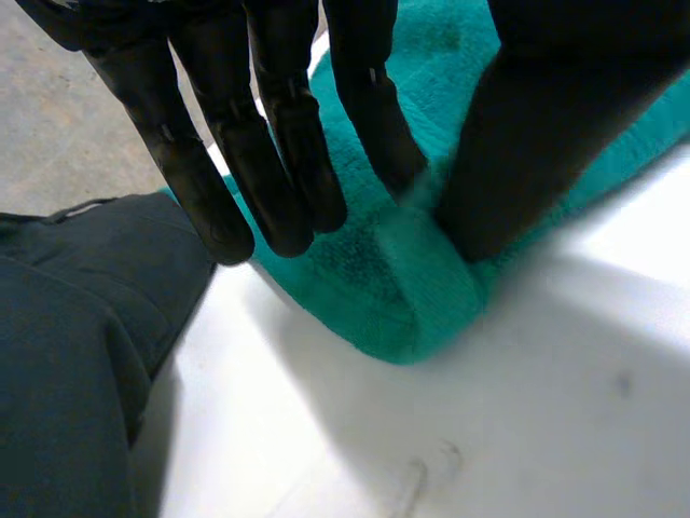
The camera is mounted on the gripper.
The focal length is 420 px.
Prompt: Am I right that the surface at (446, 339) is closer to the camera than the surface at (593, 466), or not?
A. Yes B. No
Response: B. No

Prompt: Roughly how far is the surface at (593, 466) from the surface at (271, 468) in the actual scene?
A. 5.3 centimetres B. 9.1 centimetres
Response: B. 9.1 centimetres

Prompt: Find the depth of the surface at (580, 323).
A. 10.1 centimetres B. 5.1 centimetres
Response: A. 10.1 centimetres

